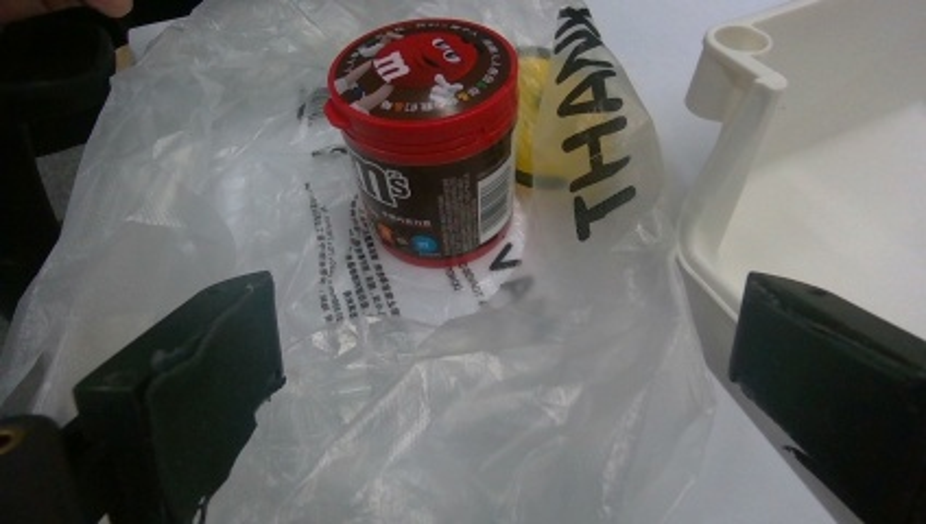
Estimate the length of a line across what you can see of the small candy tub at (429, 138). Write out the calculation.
True size ≈ 5.5 cm
Edge pixels: (348, 145), (512, 145)
Apparent size = 512 - 348 = 164 px
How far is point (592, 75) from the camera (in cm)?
19.3
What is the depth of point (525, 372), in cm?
13.9
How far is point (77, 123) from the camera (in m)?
0.286
